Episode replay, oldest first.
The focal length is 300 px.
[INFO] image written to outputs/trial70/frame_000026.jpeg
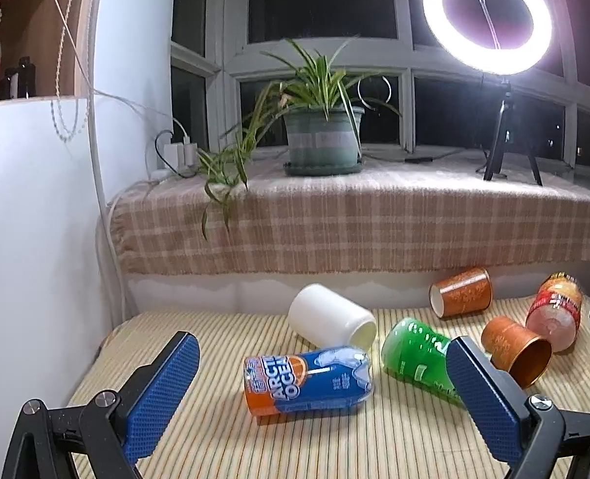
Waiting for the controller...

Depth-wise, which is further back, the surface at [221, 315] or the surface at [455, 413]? the surface at [221, 315]
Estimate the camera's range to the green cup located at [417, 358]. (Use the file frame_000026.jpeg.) 276 millimeters
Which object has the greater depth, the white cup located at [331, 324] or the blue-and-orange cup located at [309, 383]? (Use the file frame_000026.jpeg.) the white cup
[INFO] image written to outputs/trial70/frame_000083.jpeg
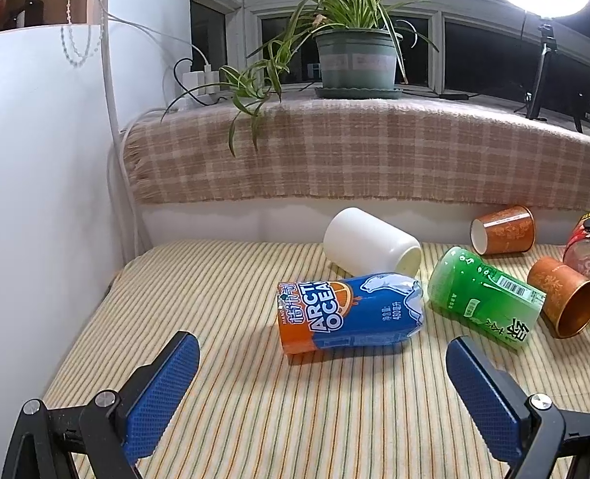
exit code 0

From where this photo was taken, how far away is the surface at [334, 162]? 385 millimeters
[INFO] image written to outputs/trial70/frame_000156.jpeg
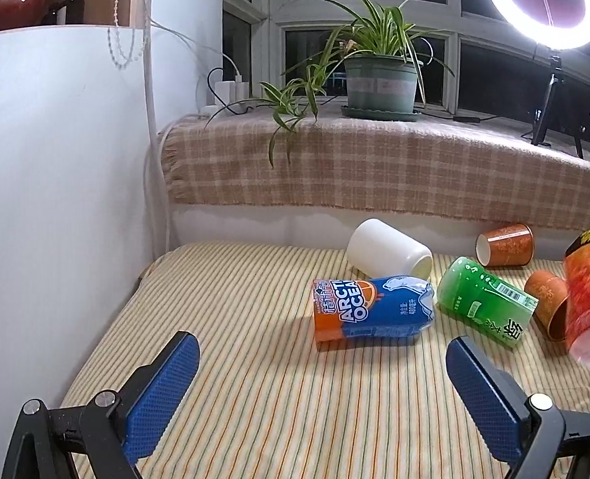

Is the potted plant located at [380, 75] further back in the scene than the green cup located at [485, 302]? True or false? true
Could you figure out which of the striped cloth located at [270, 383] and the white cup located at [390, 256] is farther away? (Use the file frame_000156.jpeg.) the white cup
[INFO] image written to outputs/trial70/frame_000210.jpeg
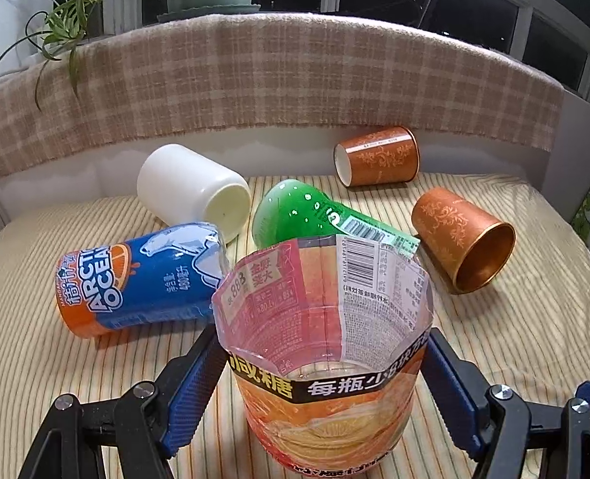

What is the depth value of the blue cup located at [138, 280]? 166 millimeters
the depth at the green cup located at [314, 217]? 207 millimeters
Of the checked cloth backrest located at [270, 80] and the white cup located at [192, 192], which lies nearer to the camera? the white cup
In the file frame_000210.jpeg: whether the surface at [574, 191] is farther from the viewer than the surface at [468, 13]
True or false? false
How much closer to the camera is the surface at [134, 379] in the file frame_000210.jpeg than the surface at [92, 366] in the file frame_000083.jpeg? 80 millimeters
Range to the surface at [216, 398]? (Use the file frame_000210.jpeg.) 165 millimeters
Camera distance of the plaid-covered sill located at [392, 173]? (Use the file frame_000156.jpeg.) 418 millimeters
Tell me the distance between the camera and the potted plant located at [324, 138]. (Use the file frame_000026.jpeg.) 477 millimeters
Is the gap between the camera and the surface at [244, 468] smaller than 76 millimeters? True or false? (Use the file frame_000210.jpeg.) false
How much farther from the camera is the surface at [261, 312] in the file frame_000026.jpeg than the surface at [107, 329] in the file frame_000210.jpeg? 320 millimeters
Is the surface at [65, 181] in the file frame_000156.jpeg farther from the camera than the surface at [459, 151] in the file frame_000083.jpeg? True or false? false
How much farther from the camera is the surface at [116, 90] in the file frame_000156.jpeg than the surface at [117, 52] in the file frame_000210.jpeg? 117 millimeters
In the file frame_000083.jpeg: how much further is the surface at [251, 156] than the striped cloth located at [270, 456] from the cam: 221 millimeters
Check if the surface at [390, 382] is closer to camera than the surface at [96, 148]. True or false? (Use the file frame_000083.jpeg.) true
